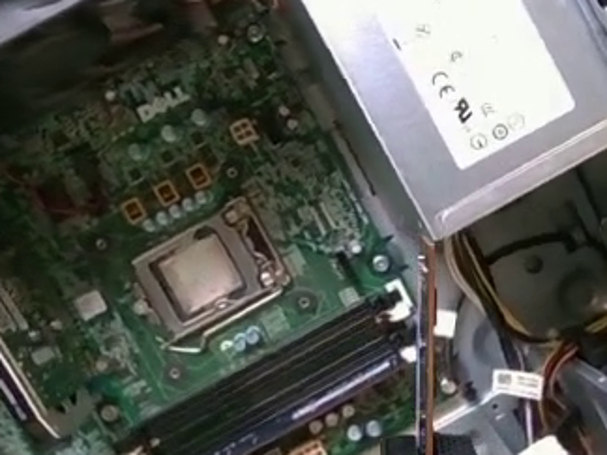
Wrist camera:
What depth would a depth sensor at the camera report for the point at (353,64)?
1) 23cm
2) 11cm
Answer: 1)
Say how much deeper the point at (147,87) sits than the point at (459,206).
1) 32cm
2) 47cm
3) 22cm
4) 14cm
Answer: 4)
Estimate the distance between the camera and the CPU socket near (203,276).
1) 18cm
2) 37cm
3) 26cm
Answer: 2)
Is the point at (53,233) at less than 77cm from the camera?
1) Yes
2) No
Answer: 1)
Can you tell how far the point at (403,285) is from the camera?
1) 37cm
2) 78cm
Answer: 1)
